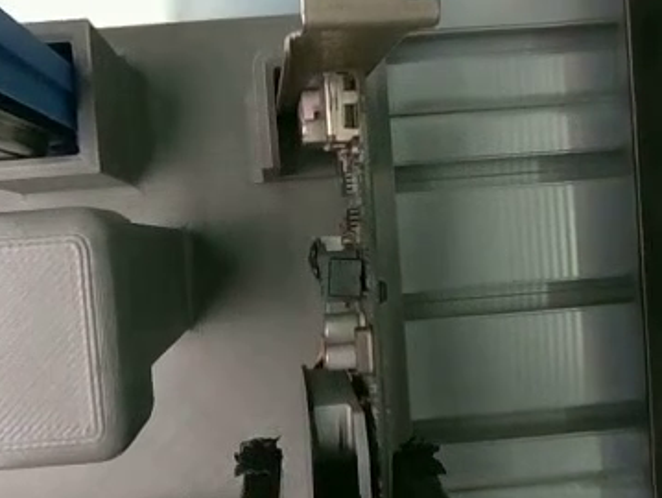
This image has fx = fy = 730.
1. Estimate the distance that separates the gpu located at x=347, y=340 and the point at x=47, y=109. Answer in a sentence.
Taking depth into account, the gpu located at x=347, y=340 and the point at x=47, y=109 are 8.4 cm apart.
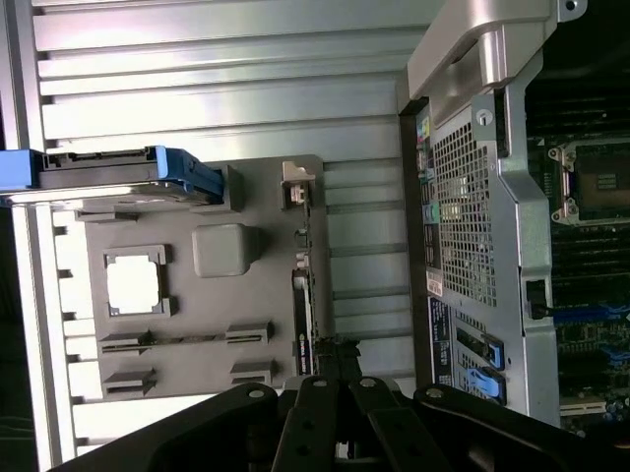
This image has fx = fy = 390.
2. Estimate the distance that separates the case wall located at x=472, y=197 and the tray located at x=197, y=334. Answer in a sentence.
Taking depth into account, the case wall located at x=472, y=197 and the tray located at x=197, y=334 are 26.0 cm apart.
